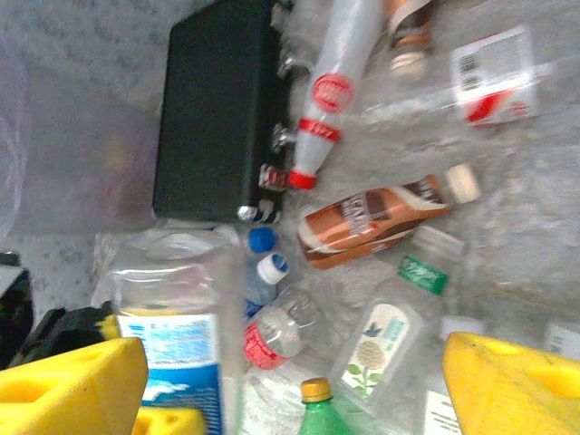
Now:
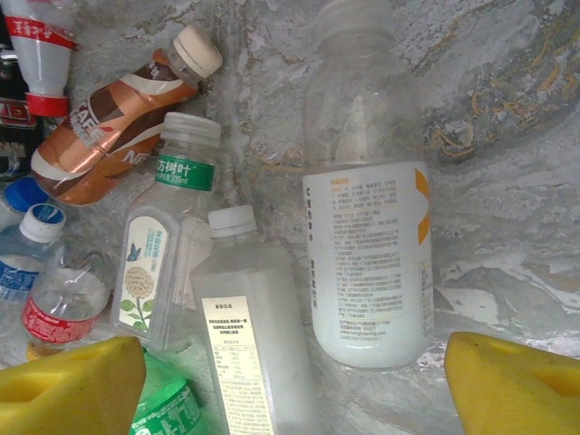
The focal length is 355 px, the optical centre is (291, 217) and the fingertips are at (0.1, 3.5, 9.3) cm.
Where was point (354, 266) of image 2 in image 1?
out of view
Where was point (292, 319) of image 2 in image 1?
out of view
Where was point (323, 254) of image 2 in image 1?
out of view
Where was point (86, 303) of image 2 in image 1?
[291, 344]
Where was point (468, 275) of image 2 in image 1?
out of view
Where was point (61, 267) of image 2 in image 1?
[291, 312]
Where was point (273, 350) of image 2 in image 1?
out of view
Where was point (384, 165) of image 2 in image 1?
out of view
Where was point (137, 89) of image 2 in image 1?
[405, 201]
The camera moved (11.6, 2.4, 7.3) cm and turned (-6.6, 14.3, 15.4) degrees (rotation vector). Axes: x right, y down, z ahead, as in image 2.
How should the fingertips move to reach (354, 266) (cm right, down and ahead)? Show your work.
In image 1: out of view, so can't triangulate
Estimated depth ≈ 16.9 cm
Right of the camera = (x - centre x) × depth / focal length = (354 - 291) × 16.9 / 355 = 3.0 cm
Down from the camera = (y - centre y) × depth / focal length = (266 - 217) × 16.9 / 355 = 2.3 cm
From the fingertips = (right, down, depth) - fingertips = (3.0, 2.3, 16.9) - (0.1, 3.5, 9.3) = (2.9, -1.2, 7.6) cm
Would closing now pinch that exact spot? no
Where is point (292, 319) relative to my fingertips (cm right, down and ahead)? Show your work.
In image 1: out of view, so can't triangulate
Estimated depth ≈ 23.5 cm
Right of the camera = (x - centre x) × depth / focal length = (292 - 291) × 23.5 / 355 = 0.1 cm
Down from the camera = (y - centre y) × depth / focal length = (319 - 217) × 23.5 / 355 = 6.8 cm
From the fingertips = (right, down, depth) - fingertips = (0.1, 6.8, 23.5) - (0.1, 3.5, 9.3) = (0.0, 3.3, 14.2) cm
Would closing now pinch that exact spot? no
